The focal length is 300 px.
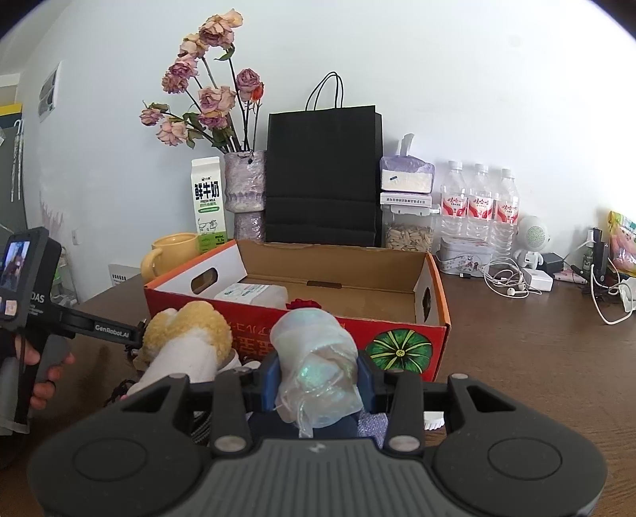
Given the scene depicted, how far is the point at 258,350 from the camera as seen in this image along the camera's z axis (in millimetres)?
290

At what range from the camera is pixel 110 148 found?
36.04 inches

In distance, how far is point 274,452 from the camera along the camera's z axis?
5.3 centimetres

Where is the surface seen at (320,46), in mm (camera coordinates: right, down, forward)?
(3, -609, 565)

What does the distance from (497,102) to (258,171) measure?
1.954 feet

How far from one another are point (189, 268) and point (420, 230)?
43.3 cm

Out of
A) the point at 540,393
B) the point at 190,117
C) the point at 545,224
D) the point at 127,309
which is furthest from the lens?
the point at 190,117

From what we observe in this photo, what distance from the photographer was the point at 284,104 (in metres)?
0.657

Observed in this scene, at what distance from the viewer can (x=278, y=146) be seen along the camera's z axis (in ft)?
1.989

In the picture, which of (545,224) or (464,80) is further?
(545,224)

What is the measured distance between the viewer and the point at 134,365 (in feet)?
0.897

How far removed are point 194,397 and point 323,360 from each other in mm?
55

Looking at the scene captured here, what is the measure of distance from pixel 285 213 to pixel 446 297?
39.7 cm

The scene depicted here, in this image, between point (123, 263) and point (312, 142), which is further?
point (123, 263)

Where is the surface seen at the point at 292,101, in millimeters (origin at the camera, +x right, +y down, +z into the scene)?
(-68, -476, 647)

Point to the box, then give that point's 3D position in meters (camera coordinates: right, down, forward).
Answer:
[398,346], at (0.068, 0.051, 0.244)

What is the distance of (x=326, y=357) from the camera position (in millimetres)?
121

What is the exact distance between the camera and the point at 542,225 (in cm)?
50.6
